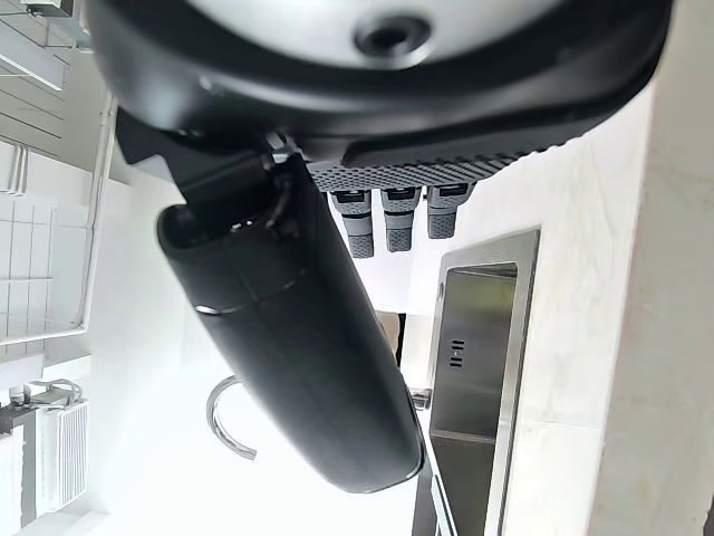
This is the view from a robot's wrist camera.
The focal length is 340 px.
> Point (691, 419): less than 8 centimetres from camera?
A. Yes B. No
B
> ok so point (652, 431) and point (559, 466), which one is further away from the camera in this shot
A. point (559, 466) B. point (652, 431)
A
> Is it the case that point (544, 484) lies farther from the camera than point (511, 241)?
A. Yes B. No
B
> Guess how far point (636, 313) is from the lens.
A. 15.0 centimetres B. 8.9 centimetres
A
